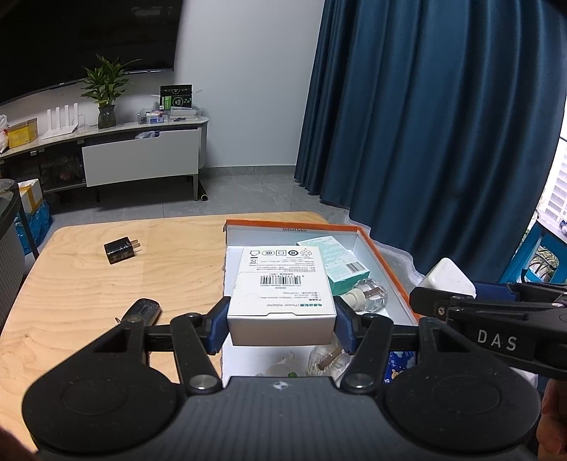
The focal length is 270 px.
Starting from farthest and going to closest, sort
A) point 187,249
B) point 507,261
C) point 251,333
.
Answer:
point 507,261 → point 187,249 → point 251,333

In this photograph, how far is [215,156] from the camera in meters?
1.685

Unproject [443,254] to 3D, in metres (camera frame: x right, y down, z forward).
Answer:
(0.694, 0.049, 0.990)

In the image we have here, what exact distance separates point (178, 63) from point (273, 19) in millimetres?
658

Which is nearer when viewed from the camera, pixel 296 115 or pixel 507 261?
pixel 507 261

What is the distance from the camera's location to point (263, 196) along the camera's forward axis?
1589 mm

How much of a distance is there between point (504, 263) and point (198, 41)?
6.110 feet

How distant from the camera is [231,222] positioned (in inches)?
16.16

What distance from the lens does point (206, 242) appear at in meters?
0.432

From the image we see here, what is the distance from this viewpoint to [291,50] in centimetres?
138.2

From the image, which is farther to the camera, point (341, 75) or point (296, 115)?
point (296, 115)

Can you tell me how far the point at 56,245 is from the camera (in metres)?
0.355

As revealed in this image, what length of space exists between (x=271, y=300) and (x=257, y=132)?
1.731 metres

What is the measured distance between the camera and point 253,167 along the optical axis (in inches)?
71.77

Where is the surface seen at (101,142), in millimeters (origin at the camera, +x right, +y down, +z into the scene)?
(-891, -499, 1012)

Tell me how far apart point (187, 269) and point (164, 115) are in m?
1.198

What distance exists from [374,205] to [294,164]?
32.39 inches

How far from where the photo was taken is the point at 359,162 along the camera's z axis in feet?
4.489

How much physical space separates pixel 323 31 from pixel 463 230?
56.04 inches

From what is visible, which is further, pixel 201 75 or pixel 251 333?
pixel 201 75

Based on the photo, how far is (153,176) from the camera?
117.1 centimetres

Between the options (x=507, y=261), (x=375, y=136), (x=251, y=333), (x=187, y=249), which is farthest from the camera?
(x=375, y=136)

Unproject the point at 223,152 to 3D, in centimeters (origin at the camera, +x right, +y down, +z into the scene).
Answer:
(-40.0, -61.0, 168.5)
